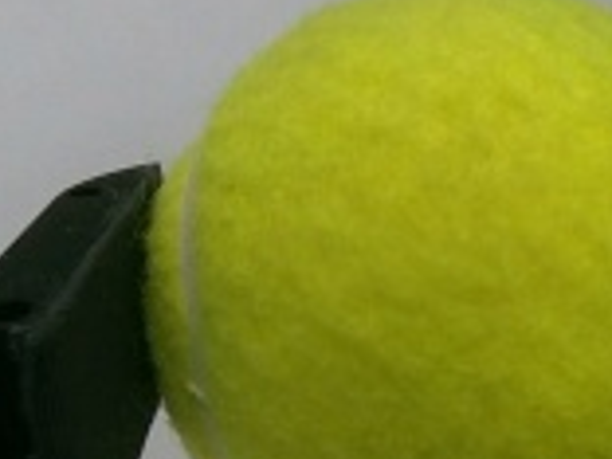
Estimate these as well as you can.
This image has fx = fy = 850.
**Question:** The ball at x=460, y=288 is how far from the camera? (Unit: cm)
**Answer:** I'd say 5.6 cm.

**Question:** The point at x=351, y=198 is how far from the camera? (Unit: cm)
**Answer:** I'd say 5.9 cm.

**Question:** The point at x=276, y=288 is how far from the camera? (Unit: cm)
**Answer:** I'd say 6.1 cm.

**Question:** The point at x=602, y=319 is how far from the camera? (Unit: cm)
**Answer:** I'd say 5.6 cm.

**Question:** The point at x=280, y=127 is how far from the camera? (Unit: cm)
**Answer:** I'd say 6.4 cm.

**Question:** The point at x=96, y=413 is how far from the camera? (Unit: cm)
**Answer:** I'd say 8.3 cm.

